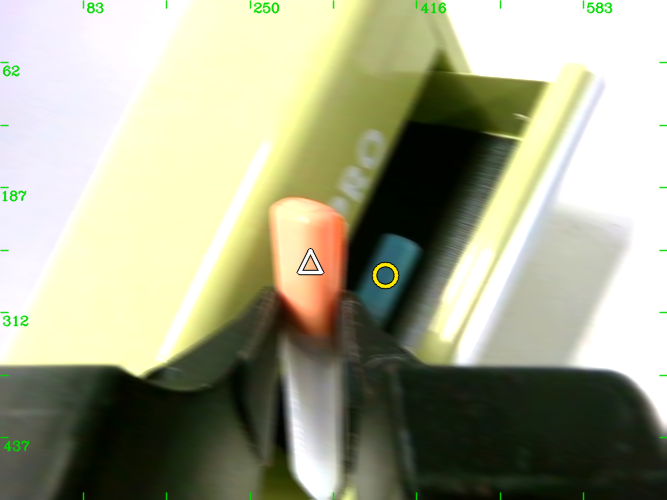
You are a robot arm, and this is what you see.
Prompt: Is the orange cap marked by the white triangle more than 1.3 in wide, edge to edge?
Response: no

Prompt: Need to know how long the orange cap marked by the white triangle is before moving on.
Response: approximately 1.7 in

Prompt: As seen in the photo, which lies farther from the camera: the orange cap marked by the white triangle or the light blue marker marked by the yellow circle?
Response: the light blue marker

